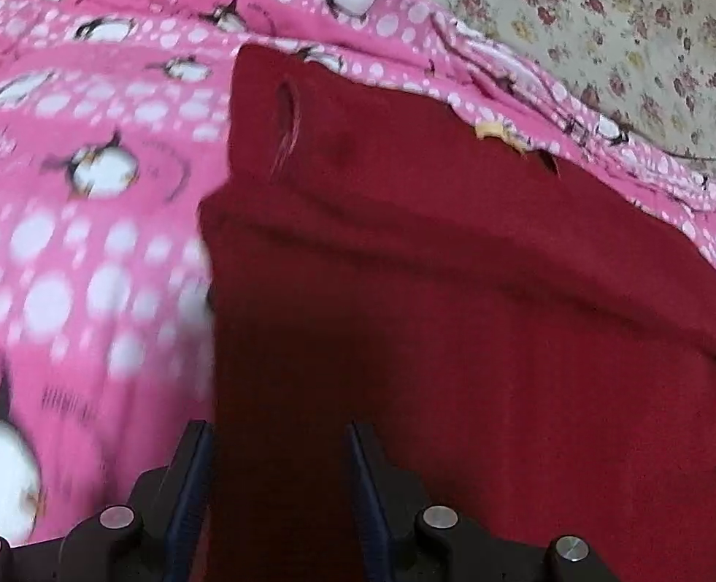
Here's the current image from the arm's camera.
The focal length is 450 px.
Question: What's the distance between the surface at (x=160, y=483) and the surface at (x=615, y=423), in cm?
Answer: They're about 18.7 cm apart.

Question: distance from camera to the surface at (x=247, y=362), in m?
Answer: 0.140 m.

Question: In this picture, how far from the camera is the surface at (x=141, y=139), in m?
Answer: The surface at (x=141, y=139) sits about 0.201 m away.

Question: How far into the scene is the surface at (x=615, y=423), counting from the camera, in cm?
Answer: Somewhere near 17.5 cm.

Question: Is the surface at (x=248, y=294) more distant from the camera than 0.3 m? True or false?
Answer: false

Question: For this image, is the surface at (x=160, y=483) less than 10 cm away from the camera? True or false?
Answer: true

